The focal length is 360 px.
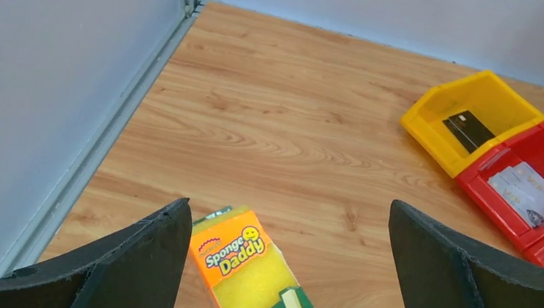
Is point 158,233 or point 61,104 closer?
point 158,233

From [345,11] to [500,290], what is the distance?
28.35 inches

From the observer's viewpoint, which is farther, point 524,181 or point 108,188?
point 524,181

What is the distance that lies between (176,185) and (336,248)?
21.0 cm

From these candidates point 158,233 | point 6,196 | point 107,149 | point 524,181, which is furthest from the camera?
point 524,181

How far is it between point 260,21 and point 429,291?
2.217 feet

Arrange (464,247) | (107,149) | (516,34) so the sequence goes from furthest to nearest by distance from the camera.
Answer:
(516,34)
(107,149)
(464,247)

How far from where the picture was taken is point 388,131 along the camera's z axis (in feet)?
1.825

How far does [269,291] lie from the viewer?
1.014 ft

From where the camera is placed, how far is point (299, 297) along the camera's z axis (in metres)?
0.309

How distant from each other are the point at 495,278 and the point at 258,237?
284mm

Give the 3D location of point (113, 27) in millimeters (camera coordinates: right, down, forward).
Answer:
(-215, -172, 498)

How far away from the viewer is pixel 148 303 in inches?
4.11

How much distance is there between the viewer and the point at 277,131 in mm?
526

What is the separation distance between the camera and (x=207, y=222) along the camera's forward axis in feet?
1.134

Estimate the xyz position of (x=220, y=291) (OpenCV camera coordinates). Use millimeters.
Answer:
(-44, 118, 305)

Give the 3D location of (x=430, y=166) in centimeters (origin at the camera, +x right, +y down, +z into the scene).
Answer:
(23.8, 1.8, 51.9)

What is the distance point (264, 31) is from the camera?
68.5 centimetres

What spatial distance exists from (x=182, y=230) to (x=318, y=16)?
681mm

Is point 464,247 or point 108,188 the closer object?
point 464,247

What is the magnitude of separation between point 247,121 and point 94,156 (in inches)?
8.19

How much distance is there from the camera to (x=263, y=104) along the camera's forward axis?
1.825 feet

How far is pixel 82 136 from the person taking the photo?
0.479 metres
